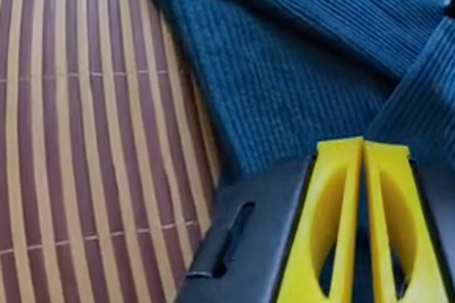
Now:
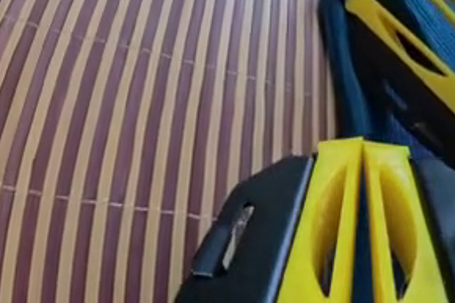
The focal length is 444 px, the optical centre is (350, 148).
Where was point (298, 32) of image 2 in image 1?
[123, 8]
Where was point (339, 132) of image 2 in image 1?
[190, 102]
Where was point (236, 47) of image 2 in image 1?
[51, 47]
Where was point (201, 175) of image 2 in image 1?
[34, 198]
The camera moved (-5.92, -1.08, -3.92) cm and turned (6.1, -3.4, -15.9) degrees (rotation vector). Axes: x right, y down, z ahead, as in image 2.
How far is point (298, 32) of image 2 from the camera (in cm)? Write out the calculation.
Match in image 1: (123, 8)
Lens distortion: too large to triangulate
Depth by eye ≈ 28.3 cm
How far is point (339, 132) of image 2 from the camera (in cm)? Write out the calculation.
Match in image 1: (190, 102)
Lens distortion: too large to triangulate
Depth by eye ≈ 27.4 cm
